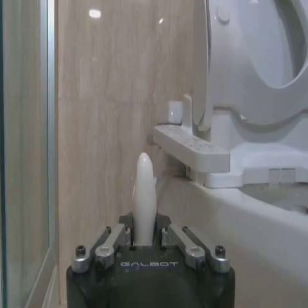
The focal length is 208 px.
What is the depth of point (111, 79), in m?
0.813
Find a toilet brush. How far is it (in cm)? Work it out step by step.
Location: (144, 199)
Edges: (133, 199), (156, 199)
Apparent size = 156 - 133 = 23 px
Physical size ≈ 2.1 cm
Depth = focal length · physical size / apparent size = 208 · 2.1 / 23 = 19.0 cm
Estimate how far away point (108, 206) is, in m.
0.818
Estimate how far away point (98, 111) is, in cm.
80.7
